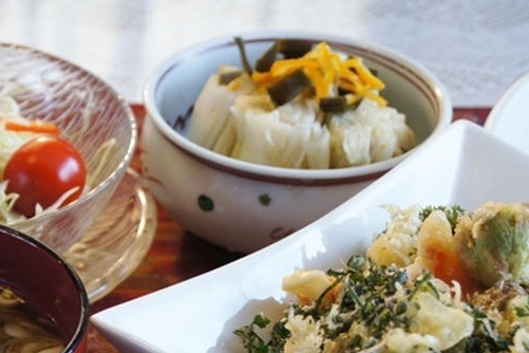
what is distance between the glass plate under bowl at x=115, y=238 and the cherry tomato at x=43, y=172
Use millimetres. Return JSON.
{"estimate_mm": 37}
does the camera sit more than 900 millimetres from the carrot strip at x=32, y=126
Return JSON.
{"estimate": false}
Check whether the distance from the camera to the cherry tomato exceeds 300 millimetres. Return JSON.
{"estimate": true}
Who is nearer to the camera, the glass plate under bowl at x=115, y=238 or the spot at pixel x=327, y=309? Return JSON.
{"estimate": "spot at pixel x=327, y=309"}
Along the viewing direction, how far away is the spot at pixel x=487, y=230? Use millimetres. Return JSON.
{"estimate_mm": 484}
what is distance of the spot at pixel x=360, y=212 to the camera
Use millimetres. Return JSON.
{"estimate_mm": 529}
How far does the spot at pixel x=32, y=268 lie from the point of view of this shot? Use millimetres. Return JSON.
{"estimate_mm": 495}
